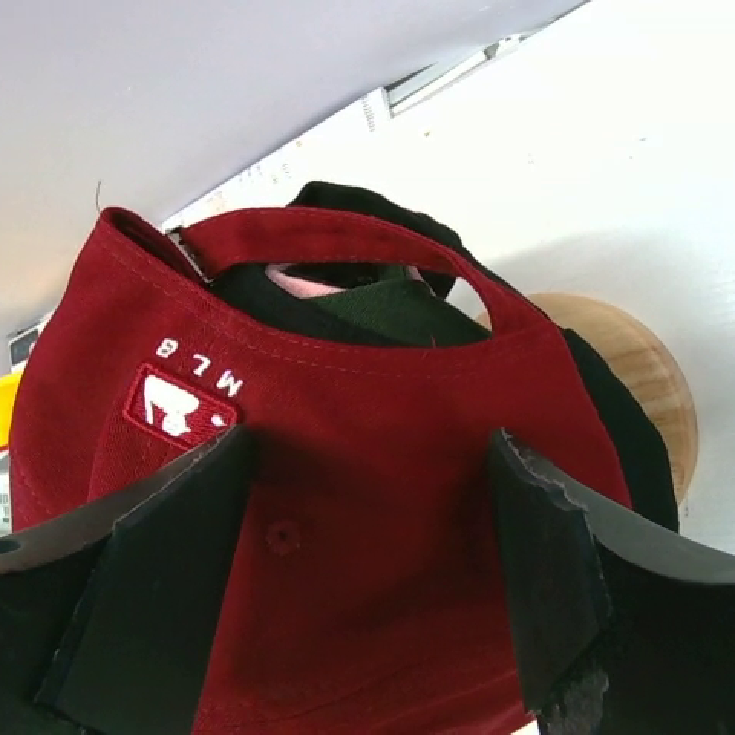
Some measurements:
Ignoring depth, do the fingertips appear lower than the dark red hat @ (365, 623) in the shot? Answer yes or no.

No

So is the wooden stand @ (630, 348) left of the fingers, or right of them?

Right

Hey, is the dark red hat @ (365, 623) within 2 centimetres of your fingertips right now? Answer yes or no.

No

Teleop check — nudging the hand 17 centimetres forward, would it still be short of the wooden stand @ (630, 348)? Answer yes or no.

No

